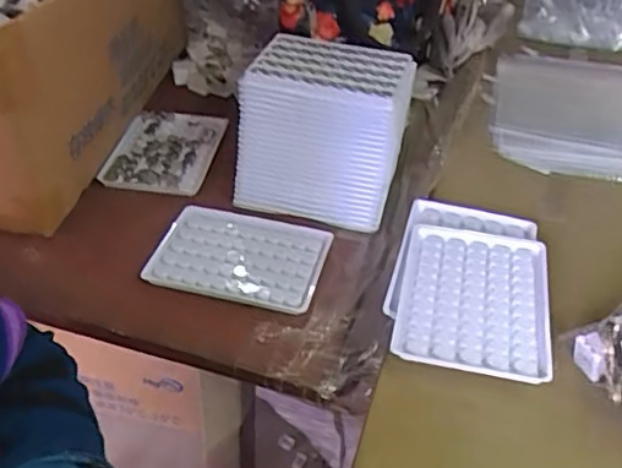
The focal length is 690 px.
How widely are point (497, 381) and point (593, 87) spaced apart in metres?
0.40

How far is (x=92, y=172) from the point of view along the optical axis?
0.61 metres

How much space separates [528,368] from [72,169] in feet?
1.28

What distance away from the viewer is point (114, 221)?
583mm

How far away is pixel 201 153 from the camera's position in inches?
25.66

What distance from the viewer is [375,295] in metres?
0.51

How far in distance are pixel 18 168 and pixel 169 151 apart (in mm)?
159

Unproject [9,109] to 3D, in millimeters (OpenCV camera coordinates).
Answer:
(-214, -88, 492)

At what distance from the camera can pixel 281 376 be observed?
0.46 metres

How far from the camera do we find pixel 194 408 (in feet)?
3.83

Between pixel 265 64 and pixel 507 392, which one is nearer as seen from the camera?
pixel 507 392

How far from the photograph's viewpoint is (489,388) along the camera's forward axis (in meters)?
0.40

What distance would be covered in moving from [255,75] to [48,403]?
0.975ft

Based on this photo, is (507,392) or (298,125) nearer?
(507,392)

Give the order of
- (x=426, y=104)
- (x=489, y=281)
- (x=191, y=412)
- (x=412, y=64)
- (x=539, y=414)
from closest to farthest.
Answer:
(x=539, y=414)
(x=489, y=281)
(x=412, y=64)
(x=426, y=104)
(x=191, y=412)

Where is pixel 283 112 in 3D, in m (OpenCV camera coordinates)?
(-0.022, -0.096, 0.542)

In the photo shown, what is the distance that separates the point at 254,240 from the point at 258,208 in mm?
48

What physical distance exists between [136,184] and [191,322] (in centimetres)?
17.0

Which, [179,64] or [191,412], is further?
[191,412]

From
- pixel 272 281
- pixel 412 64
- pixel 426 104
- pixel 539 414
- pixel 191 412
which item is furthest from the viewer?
pixel 191 412

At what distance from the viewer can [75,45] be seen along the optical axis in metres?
0.57

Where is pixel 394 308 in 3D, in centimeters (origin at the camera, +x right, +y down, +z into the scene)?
(5.4, 4.8, 44.4)

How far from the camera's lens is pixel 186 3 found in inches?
31.23
